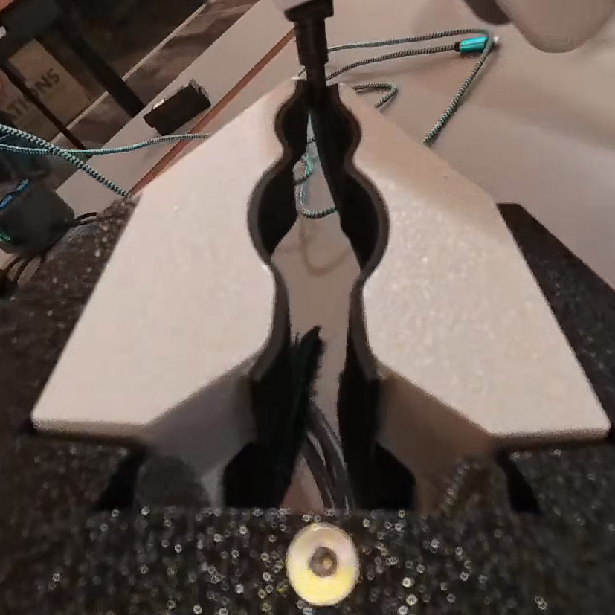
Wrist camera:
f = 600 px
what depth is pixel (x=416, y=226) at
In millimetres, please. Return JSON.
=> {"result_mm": 91}
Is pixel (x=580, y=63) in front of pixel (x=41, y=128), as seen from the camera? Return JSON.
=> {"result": true}
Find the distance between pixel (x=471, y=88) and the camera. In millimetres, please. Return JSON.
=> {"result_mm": 325}
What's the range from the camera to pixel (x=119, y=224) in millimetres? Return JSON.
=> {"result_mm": 91}
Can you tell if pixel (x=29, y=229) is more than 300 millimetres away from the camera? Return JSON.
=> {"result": true}
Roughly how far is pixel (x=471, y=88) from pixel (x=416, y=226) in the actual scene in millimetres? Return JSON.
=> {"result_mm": 272}
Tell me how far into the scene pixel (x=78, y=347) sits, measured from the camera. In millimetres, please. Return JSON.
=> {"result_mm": 76}
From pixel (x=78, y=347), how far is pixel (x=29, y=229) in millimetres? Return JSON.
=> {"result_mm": 482}
